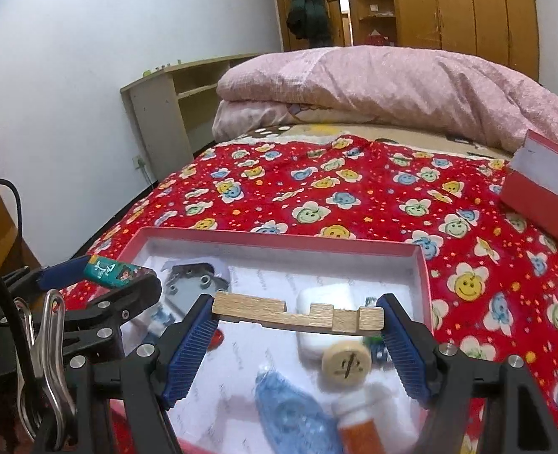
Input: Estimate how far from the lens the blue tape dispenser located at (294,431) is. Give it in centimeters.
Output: 12.2 cm
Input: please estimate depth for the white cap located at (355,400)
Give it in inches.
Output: 4.1 in
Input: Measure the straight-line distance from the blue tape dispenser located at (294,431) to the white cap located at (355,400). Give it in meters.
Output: 0.050 m
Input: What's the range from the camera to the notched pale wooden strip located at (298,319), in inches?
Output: 4.0 in
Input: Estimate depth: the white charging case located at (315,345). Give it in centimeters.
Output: 15.1 cm
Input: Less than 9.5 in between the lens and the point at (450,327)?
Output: Yes
